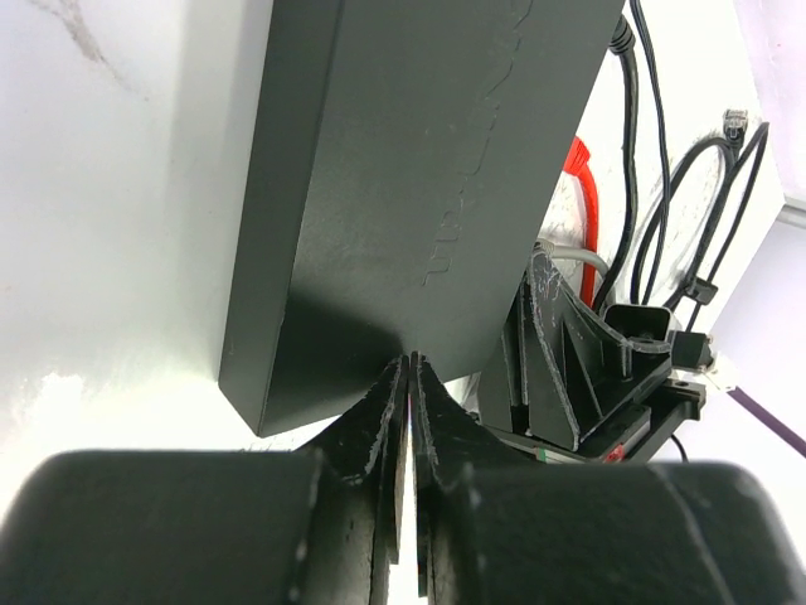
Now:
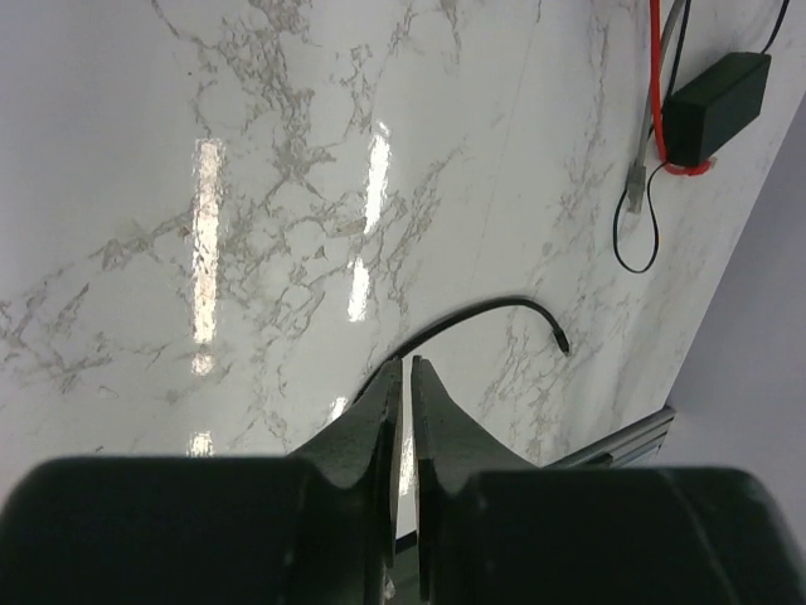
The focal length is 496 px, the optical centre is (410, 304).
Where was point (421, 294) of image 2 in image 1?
out of view
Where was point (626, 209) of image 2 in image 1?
hidden
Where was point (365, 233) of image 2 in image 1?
out of view
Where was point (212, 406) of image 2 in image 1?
out of view
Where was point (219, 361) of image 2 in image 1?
out of view
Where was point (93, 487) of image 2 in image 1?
on the gripper
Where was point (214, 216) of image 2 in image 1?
out of view
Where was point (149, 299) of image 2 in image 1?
out of view
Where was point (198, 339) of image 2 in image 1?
out of view
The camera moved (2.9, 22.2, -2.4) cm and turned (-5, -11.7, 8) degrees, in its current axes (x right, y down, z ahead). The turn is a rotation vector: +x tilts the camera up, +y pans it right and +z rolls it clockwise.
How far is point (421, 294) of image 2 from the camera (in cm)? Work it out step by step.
Match in image 1: out of view, so can't triangulate
Estimated depth ≈ 34.2 cm
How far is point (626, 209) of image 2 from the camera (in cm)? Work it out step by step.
Match in image 1: hidden, so can't triangulate
Estimated depth ≈ 46.0 cm
